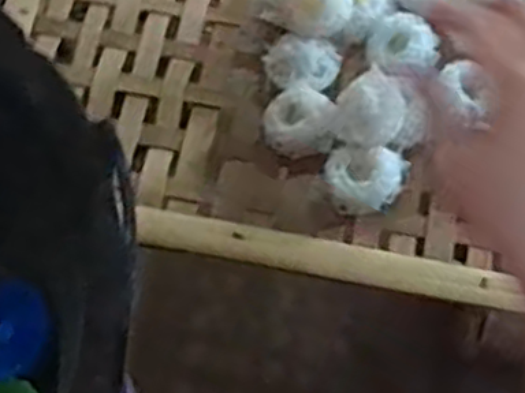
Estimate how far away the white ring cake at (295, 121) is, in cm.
63.1
